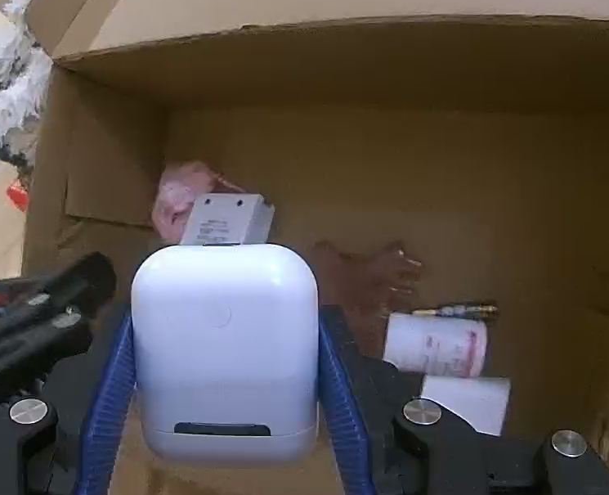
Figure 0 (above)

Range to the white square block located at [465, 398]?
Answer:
21.8 centimeters from the camera.
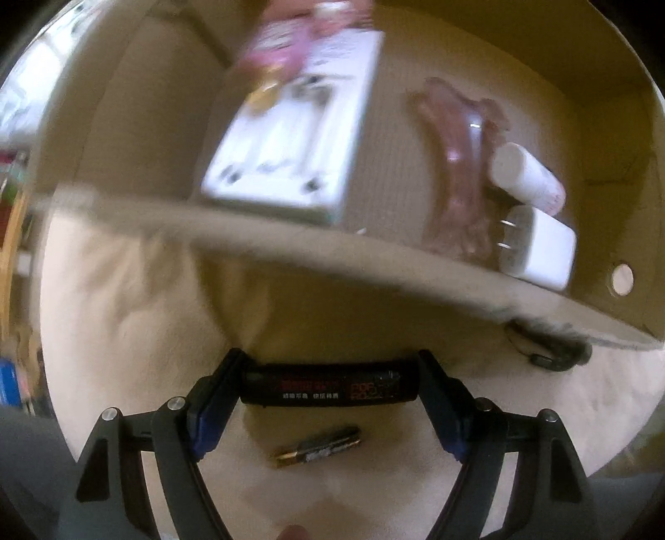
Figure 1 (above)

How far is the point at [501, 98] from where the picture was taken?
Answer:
Estimated at 10.0 centimeters.
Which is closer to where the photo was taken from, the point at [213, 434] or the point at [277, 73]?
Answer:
Should be the point at [213, 434].
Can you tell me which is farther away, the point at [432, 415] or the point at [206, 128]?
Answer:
It's the point at [206, 128].
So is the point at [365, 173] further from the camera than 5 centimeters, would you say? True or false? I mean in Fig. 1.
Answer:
True
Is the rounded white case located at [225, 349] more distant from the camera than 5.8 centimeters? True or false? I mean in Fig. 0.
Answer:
True
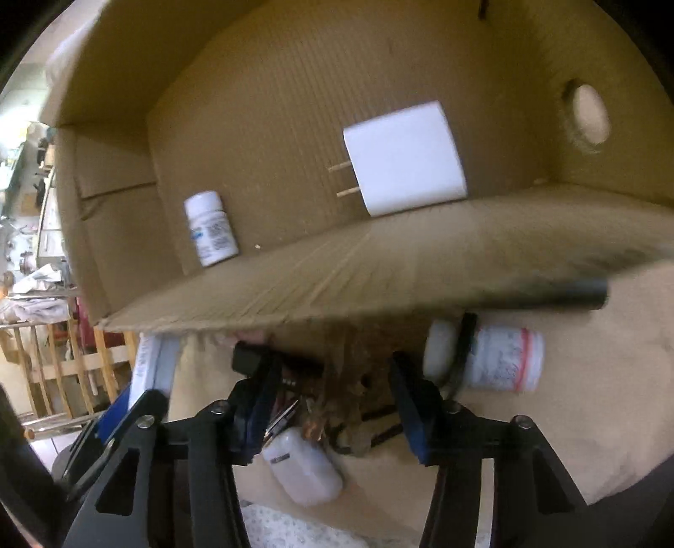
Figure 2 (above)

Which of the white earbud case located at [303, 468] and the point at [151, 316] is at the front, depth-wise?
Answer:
The closer one is the point at [151, 316].
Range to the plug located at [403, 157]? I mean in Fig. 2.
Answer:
I'd say 8.5 centimeters.
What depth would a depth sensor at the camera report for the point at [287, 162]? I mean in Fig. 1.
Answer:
That's 7.2 centimeters.
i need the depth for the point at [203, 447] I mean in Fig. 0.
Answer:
Somewhere near 10.6 centimeters.
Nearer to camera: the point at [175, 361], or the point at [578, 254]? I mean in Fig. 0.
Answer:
The point at [175, 361] sits closer.
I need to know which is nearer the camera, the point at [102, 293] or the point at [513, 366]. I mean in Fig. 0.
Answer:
The point at [102, 293], it seems.
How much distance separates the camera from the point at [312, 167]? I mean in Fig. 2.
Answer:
Around 12.1 centimeters.
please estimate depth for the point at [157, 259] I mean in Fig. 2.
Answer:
Roughly 18.5 centimeters.
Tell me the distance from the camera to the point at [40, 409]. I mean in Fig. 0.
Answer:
Its depth is about 7.2 centimeters.
